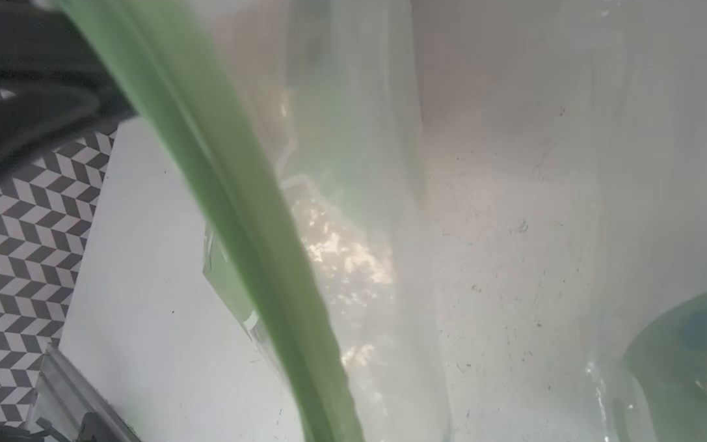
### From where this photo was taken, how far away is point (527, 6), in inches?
Point (527, 6) sits about 10.3 in away.

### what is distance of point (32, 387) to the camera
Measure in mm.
Depth: 574 mm.

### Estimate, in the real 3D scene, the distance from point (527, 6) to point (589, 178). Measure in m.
It comes to 0.100 m.

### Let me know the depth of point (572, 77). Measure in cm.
Roughly 23.8 cm.

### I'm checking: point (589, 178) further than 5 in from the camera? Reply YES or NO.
YES

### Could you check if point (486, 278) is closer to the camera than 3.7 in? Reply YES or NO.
NO

